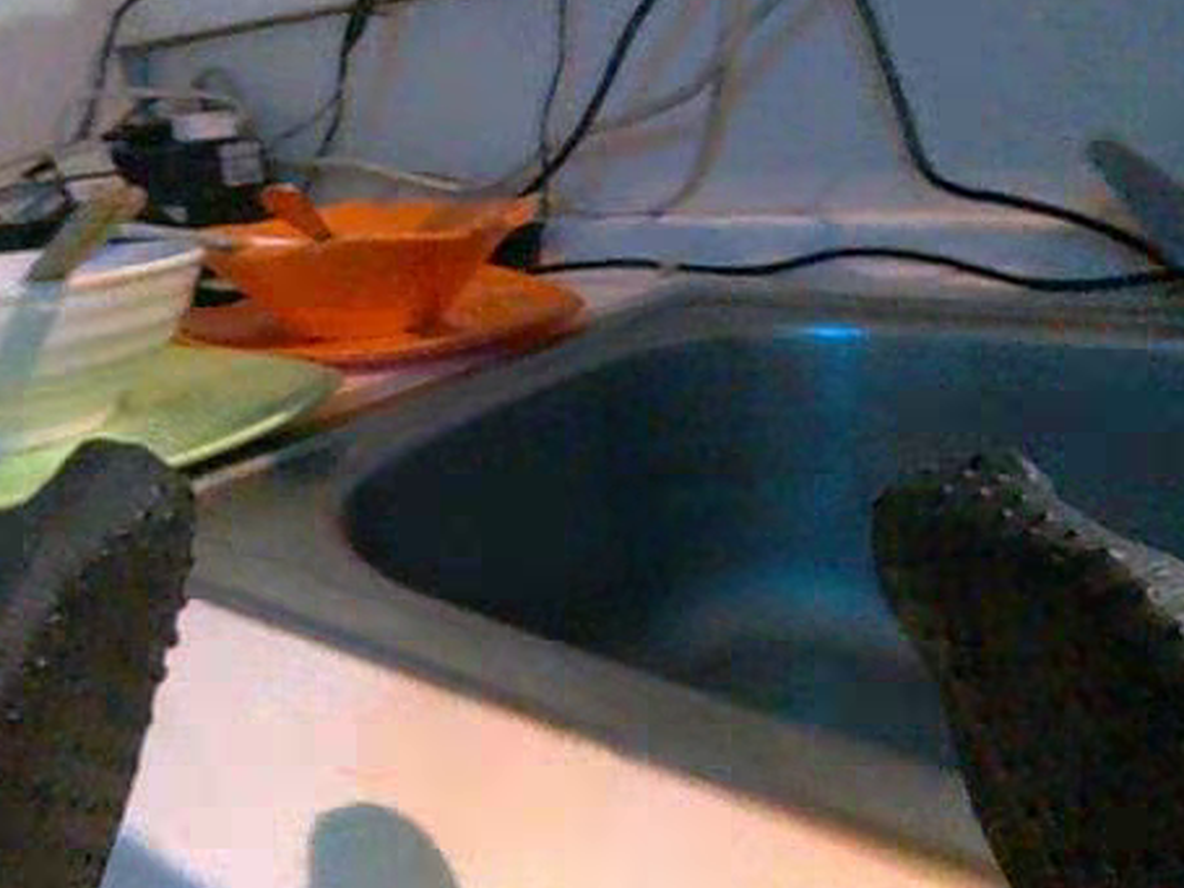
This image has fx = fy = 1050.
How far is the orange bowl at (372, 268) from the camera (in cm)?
52.5
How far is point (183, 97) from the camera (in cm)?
90.7
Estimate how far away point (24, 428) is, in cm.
37.7
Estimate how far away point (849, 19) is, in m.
0.55
